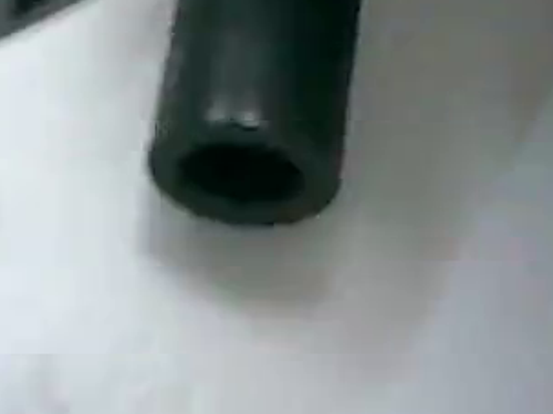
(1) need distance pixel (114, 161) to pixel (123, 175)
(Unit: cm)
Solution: Approximately 0.3 cm.
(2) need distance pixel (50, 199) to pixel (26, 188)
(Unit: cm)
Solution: Approximately 0.5 cm.
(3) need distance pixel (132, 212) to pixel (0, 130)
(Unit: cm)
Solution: Approximately 3.0 cm.
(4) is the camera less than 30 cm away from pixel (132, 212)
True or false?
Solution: True.
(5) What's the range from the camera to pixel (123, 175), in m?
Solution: That's 0.164 m.
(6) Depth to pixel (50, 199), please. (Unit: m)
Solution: Pixel (50, 199) sits about 0.164 m away.
